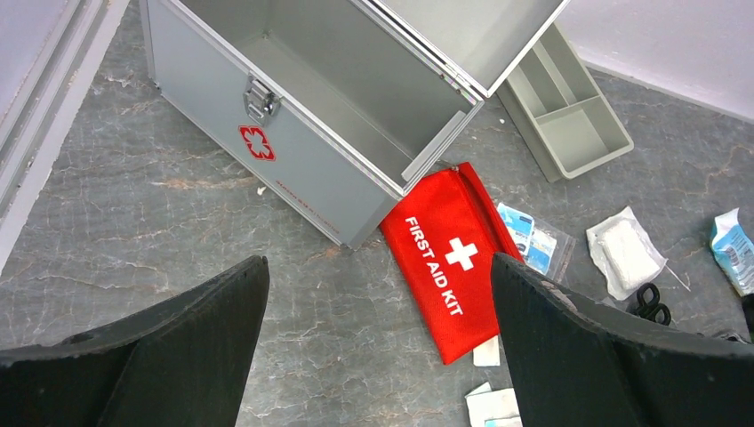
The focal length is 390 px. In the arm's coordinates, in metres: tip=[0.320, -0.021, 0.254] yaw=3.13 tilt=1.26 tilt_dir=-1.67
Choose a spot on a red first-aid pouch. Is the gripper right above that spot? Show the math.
Red first-aid pouch: at (444, 227)
Where the gripper would land: (312, 322)
Gap right in the image ≈ 0.136 m
Gap up in the image ≈ 0.103 m
Image right, in the arm's axes = (cos(yaw), sin(yaw)) = (cos(3.13), sin(3.13)) = (-1.000, 0.012)
Image up, in the arm's axes = (-sin(yaw), cos(yaw)) = (-0.012, -1.000)
Move = gap right × image right + gap up × image up = 0.136 × (-1.000, 0.012) + 0.103 × (-0.012, -1.000) = (-0.137, -0.101) m
Goal = tip + move = (0.320, -0.021) + (-0.137, -0.101) = (0.183, -0.122) m
Length of the move = √((-0.137)² + (-0.101)²) = 0.170 m
Lined up (within 0.02 m)? 0.170 ≥ 0.02, so no
